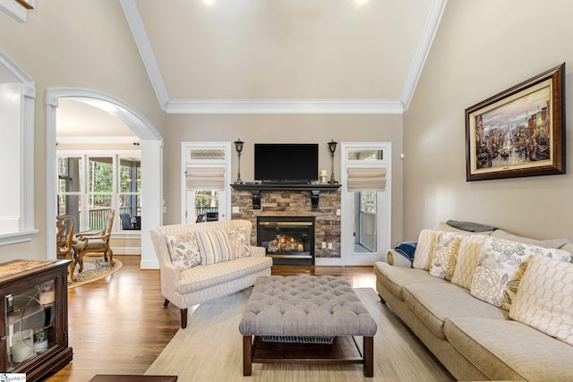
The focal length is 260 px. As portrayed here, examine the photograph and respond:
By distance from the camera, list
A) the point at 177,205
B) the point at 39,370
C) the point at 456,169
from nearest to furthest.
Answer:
1. the point at 39,370
2. the point at 456,169
3. the point at 177,205

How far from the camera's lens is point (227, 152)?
4.98m

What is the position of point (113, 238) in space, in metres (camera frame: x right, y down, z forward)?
(-3.92, 1.07, 5.78)

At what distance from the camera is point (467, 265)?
238 centimetres

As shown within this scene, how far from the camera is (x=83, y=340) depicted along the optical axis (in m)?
2.46

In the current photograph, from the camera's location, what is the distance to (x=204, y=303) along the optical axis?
127 inches

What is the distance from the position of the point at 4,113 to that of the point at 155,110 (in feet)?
8.10

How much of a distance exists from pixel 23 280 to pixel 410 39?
5.31m

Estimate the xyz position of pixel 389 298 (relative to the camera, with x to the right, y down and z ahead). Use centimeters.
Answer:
(115, 120, 286)

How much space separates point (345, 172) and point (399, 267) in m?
2.30

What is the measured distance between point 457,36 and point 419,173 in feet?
6.57

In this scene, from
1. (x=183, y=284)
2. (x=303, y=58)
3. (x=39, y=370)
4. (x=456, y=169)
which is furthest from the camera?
(x=303, y=58)

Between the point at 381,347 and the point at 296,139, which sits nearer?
the point at 381,347

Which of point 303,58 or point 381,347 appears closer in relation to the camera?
point 381,347

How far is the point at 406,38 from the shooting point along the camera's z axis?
3.98 metres

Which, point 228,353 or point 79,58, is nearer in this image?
point 228,353

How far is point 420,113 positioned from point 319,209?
2420mm

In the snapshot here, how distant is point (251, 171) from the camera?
16.3 ft

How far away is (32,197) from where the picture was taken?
7.52 feet

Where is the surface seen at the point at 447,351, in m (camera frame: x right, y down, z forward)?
(1.14, 1.13, 1.81)

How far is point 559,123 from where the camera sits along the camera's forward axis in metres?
2.10

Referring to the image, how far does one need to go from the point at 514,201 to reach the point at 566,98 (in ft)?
3.22

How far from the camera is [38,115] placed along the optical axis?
2342mm
